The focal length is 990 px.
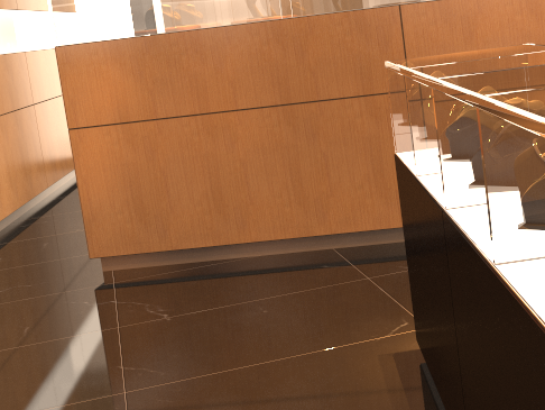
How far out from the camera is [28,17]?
33.5ft

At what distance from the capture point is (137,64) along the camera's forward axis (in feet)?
20.3

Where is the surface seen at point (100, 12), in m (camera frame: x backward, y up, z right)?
(-6.18, 1.17, -1.05)

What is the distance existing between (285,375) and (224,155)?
2308mm

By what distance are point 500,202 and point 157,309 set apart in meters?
3.71

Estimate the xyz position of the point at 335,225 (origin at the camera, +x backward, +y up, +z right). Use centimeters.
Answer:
(-616, -12, 39)

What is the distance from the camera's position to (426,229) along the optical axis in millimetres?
3235

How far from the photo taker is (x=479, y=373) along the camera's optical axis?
2515 mm

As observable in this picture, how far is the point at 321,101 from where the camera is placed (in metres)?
6.02

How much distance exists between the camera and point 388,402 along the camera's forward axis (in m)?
3.70

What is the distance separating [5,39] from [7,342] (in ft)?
15.3

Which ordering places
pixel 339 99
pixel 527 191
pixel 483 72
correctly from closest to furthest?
pixel 527 191 < pixel 483 72 < pixel 339 99

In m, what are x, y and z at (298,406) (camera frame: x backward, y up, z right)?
(-3.81, -0.76, 0.10)

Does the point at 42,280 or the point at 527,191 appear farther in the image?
the point at 42,280

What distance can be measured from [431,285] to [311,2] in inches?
118

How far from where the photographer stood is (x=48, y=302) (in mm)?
5972

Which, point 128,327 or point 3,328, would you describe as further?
point 3,328

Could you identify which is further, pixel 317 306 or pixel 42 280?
pixel 42 280

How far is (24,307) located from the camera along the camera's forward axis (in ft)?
19.5

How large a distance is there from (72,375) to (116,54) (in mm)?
2327

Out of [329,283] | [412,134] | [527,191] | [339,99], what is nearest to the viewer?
[527,191]

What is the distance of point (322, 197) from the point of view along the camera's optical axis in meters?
6.14

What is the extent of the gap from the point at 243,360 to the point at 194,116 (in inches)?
85.3
